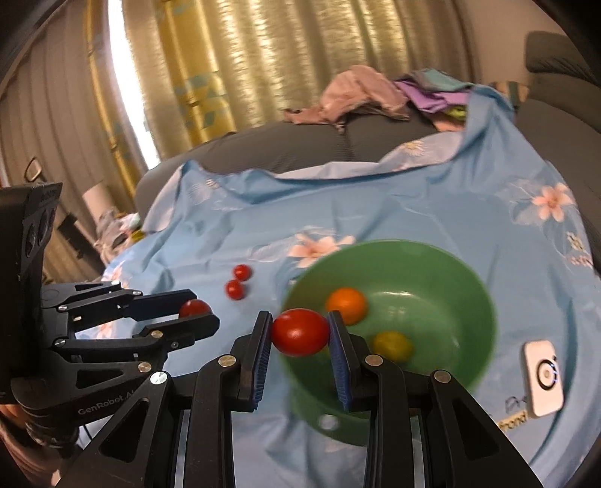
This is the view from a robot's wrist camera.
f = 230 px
In this image, the depth of the point at (142, 417) is roughly 5 cm.
The estimated depth of the point at (183, 223) from the camera is 61 cm.
In terms of distance to the camera, between the point at (120, 174) and the point at (428, 282) the larger belongs to the point at (120, 174).
The point at (482, 360) has a depth from the camera of 13 cm.
Relative to the camera, the point at (164, 288) sits at a depth of 40 cm.
